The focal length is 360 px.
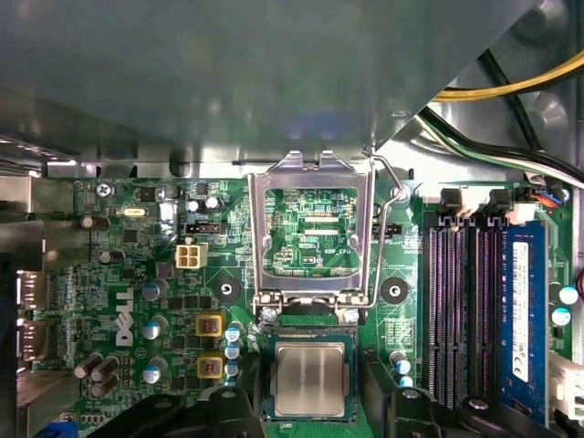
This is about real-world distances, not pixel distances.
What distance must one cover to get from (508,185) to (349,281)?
8.5cm

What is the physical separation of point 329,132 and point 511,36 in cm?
12.5

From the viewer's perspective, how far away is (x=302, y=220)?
0.163 meters

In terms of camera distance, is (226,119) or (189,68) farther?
(226,119)

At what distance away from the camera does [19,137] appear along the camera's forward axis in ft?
0.408

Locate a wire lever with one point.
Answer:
[394,177]

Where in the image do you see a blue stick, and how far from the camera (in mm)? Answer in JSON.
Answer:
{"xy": [522, 309], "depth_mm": 139}

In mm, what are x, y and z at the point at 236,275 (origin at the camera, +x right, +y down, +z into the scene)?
(-25, 23, 162)

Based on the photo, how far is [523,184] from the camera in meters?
0.161

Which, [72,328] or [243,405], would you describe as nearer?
[243,405]

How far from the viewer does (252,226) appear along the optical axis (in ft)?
0.478

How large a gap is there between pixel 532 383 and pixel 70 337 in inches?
7.59

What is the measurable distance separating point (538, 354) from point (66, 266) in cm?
18.6

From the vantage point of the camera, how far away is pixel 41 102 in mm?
90

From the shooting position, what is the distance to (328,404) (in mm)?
155

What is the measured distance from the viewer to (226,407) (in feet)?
0.329

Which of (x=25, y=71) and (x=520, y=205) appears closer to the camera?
(x=25, y=71)

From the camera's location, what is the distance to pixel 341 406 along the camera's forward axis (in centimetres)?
15.5

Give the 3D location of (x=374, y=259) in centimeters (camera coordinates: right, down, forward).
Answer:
(3.7, 1.6, 16.1)
